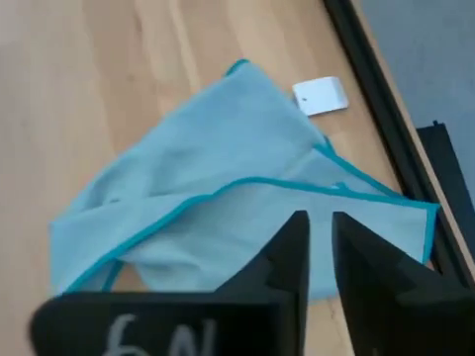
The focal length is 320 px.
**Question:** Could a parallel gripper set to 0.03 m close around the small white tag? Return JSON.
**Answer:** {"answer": false}

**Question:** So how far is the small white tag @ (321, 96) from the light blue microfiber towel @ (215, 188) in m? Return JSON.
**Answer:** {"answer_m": 0.137}

